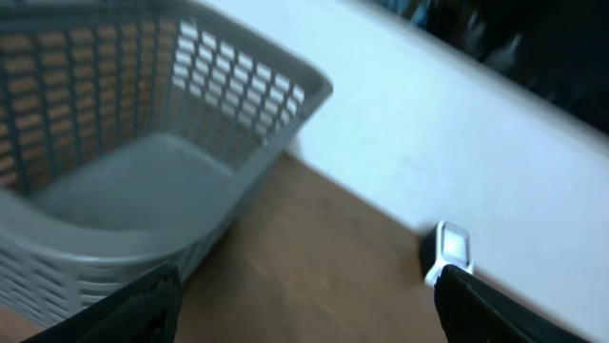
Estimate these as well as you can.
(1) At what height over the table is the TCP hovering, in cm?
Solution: approximately 35.0 cm
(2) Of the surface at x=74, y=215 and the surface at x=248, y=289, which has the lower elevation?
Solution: the surface at x=248, y=289
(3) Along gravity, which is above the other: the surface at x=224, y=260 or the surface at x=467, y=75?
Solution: the surface at x=467, y=75
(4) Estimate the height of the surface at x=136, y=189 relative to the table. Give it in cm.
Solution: approximately 3.1 cm
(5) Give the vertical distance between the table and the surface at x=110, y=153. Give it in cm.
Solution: approximately 4.5 cm
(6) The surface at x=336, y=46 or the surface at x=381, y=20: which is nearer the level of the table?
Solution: the surface at x=336, y=46
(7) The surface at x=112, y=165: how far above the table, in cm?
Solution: approximately 3.4 cm
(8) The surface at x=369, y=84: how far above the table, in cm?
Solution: approximately 24.7 cm
